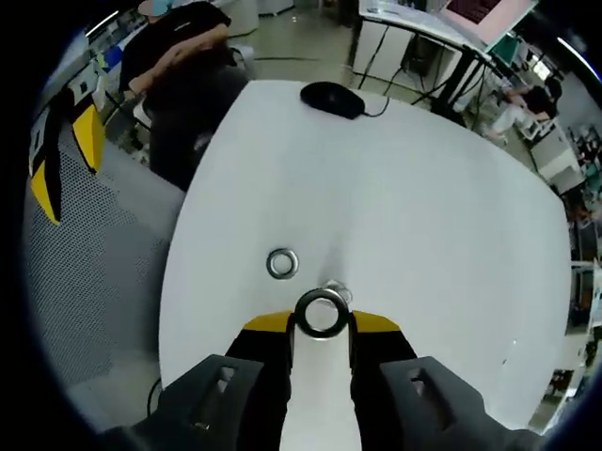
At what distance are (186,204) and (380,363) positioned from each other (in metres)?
0.29

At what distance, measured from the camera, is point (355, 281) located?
0.22 metres

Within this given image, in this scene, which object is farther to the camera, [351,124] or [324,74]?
[324,74]

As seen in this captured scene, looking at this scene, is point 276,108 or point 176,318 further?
point 276,108

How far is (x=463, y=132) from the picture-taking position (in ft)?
1.00

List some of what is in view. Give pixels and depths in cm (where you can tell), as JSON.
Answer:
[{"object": "washer", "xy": [322, 313], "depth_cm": 20.8}, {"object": "white bench", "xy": [423, 187], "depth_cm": 26.0}, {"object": "threaded stud", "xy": [337, 287]}]

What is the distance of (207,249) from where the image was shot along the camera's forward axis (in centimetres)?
22.4

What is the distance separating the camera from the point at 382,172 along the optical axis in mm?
263

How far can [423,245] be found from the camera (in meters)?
0.23

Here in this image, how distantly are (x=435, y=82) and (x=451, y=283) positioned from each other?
80.32 inches

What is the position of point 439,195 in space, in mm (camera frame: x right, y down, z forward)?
(189, -43, 257)

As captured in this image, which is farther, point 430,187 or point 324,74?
point 324,74

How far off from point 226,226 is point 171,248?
0.09 metres

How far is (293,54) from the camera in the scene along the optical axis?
1.58m

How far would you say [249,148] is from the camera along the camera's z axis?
268 mm

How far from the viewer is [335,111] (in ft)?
0.93

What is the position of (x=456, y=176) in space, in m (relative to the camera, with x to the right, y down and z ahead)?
(0.243, -0.083, 0.271)

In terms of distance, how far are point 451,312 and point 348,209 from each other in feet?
0.69
